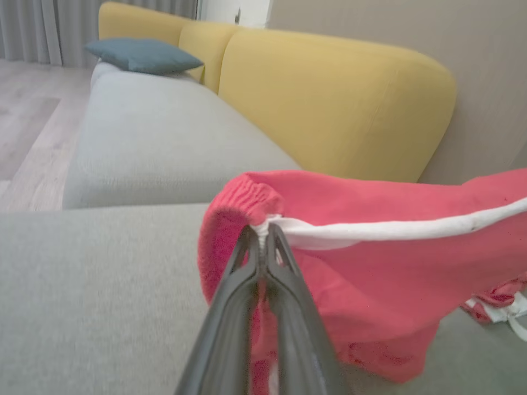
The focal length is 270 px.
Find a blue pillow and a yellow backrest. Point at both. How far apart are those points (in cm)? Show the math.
Blue pillow: pixel (149, 56), depth ≈ 138.4 cm
Yellow backrest: pixel (349, 99), depth ≈ 65.2 cm
Gap in the image plane ≈ 96.2 cm
Depth gap = 138.4 − 65.2 = 73.2 cm
Straight-line distance = √(gap in the image plane² + depth gap²) = √(96.2² + 73.2²) = 120.9 cm
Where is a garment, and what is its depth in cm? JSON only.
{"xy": [405, 246], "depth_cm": 13.3}
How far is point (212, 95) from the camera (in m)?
1.275
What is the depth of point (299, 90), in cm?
82.8
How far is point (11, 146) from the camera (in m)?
1.152
